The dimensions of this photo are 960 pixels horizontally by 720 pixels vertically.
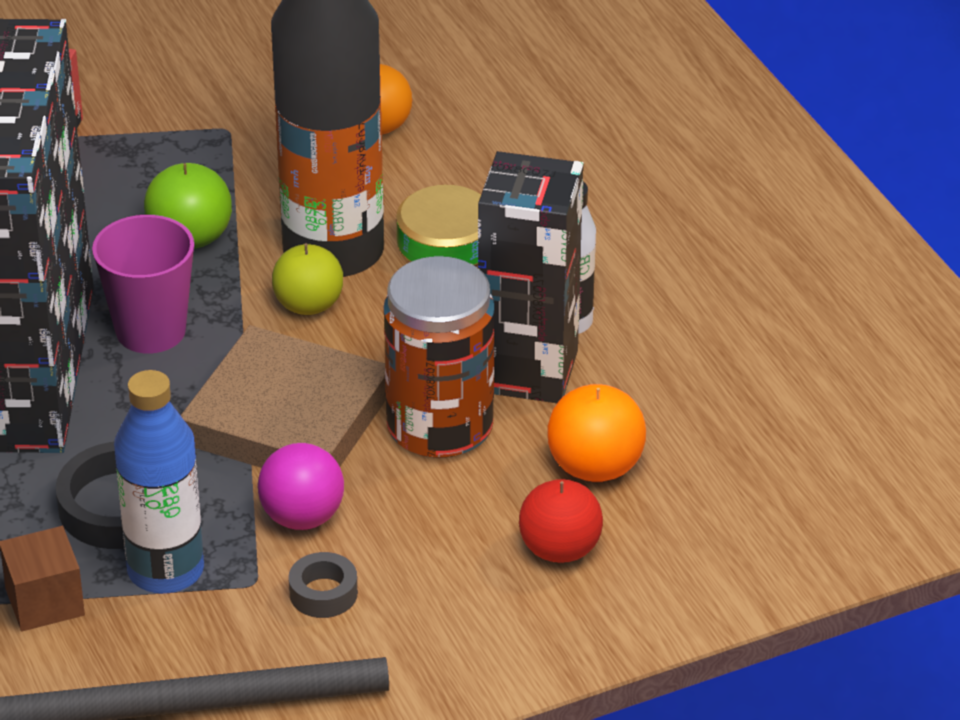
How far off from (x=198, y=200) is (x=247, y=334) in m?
0.150

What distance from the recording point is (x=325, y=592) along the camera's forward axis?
229.2cm

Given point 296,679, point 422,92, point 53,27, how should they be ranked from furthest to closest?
1. point 422,92
2. point 53,27
3. point 296,679

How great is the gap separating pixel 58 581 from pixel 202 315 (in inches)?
14.59

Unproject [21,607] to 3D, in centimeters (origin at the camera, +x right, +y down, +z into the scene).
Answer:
(-34.0, 18.4, 227.1)

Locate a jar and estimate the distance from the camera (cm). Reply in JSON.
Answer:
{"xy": [439, 357], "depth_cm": 235.9}

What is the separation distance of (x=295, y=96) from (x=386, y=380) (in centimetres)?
25.5

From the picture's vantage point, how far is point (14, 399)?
240.0cm

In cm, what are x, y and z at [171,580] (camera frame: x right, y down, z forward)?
(-23.3, 16.6, 231.0)

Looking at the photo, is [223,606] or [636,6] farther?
[636,6]

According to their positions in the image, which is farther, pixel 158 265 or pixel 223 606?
pixel 158 265

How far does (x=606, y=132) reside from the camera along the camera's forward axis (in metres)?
2.768

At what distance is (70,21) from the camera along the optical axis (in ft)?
9.520

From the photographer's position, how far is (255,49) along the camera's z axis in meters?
2.867

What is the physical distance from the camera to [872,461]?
7.980ft

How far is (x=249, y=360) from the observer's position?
2.481 metres

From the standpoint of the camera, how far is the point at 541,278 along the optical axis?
94.61 inches

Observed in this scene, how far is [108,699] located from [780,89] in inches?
37.76

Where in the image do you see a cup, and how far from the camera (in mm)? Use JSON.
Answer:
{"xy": [146, 280], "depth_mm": 2466}
